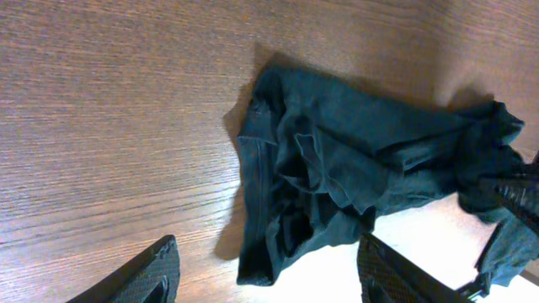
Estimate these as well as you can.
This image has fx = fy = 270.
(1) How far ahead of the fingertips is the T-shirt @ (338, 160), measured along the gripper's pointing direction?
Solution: Roughly 13.2cm.
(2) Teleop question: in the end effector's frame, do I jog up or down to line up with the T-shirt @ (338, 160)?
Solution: Down.
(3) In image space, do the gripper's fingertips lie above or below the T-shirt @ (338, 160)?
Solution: Below.
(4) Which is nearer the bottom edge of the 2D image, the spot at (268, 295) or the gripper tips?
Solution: The spot at (268, 295).
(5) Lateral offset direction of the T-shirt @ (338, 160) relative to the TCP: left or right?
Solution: Right.
